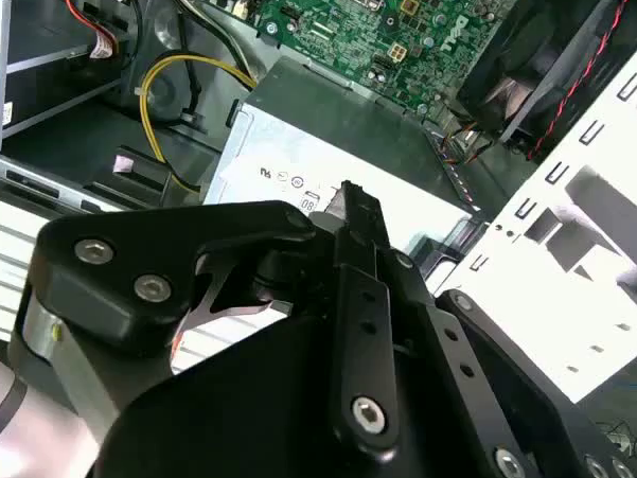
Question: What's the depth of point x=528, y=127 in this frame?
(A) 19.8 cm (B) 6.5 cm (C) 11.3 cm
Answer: (A)

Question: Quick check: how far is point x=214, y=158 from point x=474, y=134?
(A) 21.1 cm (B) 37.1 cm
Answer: (A)

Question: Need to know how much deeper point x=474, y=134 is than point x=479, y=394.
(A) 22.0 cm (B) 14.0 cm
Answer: (A)

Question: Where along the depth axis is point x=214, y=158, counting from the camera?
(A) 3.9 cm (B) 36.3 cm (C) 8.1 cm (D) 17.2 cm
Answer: (B)

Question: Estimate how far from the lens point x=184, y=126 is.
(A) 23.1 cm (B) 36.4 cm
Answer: (B)

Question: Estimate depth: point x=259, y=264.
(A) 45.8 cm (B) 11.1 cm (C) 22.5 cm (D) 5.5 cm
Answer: (B)

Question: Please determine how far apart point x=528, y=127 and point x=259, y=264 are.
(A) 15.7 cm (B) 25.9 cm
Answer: (A)

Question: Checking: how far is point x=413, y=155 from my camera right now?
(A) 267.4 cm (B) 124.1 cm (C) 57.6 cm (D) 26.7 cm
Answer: (D)

